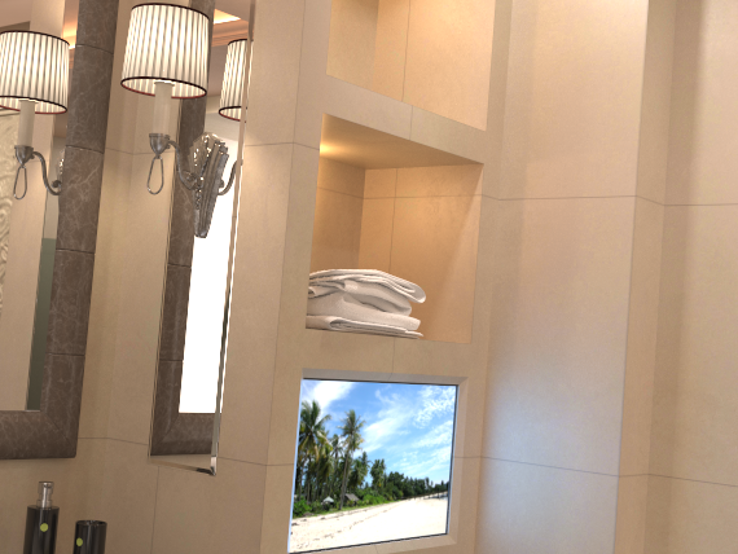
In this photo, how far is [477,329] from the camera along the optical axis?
111 inches

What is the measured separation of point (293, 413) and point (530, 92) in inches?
42.0

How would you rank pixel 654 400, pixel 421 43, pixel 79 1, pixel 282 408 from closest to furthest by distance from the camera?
pixel 282 408 → pixel 79 1 → pixel 654 400 → pixel 421 43

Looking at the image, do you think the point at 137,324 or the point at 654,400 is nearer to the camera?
the point at 137,324

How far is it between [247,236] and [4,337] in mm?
533

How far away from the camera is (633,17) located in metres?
2.69

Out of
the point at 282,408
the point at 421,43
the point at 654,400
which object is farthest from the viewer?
the point at 421,43

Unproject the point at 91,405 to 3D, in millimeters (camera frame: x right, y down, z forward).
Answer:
(-610, 283, 2521)

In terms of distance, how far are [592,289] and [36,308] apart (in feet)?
4.10

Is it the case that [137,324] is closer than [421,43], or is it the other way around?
[137,324]

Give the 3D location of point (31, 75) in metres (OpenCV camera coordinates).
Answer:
(-0.70, -0.42, 2.36)

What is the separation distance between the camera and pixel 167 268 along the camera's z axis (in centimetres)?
248

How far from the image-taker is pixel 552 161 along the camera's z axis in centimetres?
279

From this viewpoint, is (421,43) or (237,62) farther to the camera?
(421,43)

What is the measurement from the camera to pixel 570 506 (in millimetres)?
2668

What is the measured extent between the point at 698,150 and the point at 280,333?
113cm

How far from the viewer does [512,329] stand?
281 cm

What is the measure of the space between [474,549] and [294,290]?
3.02ft

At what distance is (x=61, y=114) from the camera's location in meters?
2.42

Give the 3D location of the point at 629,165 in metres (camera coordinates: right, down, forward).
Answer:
(0.60, -0.26, 2.66)

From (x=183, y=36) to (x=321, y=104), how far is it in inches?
12.1

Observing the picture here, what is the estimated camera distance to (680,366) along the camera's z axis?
269 cm

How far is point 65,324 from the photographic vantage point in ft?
7.93
